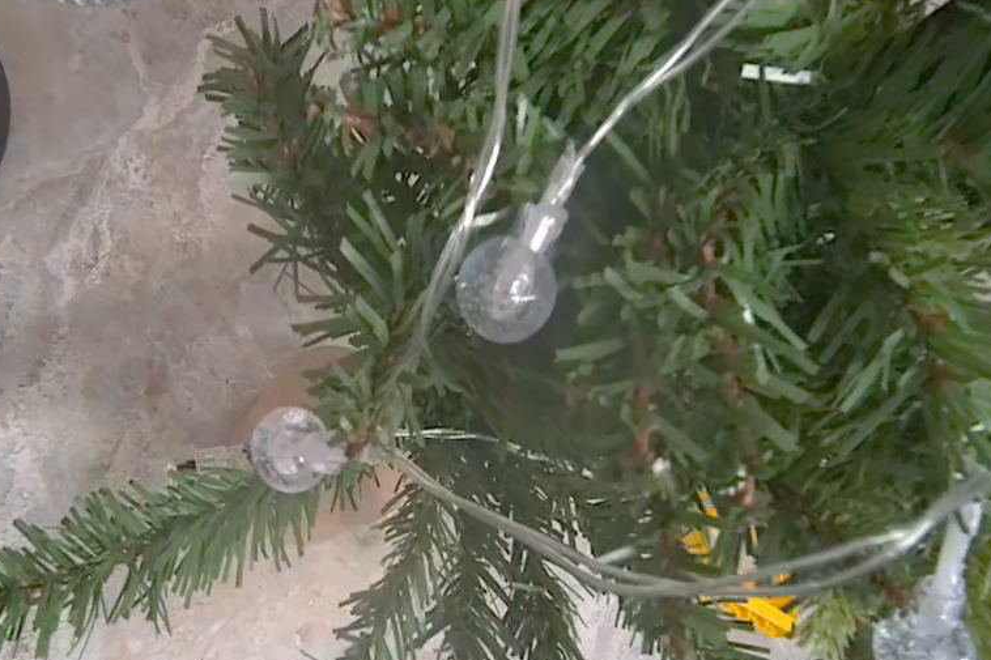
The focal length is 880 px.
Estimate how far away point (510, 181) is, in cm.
16.7
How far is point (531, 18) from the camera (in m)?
0.163
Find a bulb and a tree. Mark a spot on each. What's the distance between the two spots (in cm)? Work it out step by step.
Bulb: at (502, 281), depth ~ 16.4 cm
Tree: at (834, 260), depth ~ 16.4 cm
Gap across the image ~ 6.3 cm
Depth gap = 16.4 - 16.4 = 0.0 cm
Distance = sqrt(gap across the image**2 + depth gap**2) = sqrt(6.3**2 + 0.0**2) = 6.3 cm
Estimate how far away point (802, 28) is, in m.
0.157
